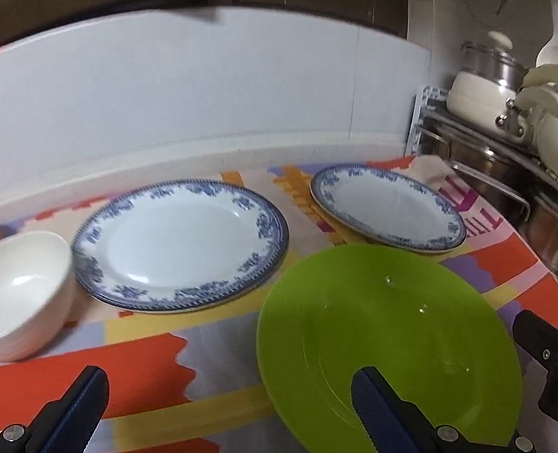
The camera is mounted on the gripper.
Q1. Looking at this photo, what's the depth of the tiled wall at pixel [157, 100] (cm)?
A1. Roughly 34.5 cm.

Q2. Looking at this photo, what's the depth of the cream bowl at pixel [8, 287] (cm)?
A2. Roughly 19.6 cm.

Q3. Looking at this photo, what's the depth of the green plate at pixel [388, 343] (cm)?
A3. Roughly 21.3 cm.

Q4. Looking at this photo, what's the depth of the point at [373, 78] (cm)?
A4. Roughly 46.0 cm.

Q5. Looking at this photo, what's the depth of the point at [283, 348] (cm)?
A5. Roughly 18.4 cm.

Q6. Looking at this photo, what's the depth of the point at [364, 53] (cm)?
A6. Roughly 42.8 cm.

